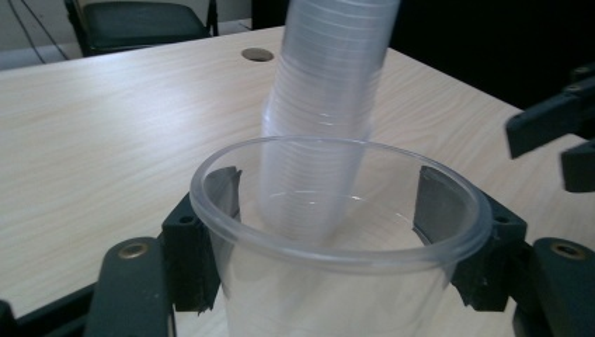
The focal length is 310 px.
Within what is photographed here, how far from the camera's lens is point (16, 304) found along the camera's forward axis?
0.174 meters

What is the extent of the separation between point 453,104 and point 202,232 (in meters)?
0.455

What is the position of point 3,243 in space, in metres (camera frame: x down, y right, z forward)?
(0.049, -0.192, 0.198)

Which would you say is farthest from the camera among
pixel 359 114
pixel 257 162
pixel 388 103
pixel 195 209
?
pixel 388 103

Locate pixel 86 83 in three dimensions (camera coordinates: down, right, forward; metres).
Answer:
(-0.096, -0.239, 0.342)

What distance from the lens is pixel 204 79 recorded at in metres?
0.385

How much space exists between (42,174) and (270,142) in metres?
0.224

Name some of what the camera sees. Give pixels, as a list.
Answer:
- single clear cup (337, 232)

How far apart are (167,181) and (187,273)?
0.199 meters

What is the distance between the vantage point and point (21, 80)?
0.328 meters

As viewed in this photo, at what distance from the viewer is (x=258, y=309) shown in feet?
0.228

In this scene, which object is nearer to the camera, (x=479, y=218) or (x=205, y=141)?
(x=479, y=218)

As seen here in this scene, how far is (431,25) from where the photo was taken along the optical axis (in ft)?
2.885

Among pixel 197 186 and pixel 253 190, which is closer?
pixel 197 186

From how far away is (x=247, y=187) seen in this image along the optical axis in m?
0.129

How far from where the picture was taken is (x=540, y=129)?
0.173m

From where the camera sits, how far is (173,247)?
0.072 m

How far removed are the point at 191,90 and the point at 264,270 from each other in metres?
0.343
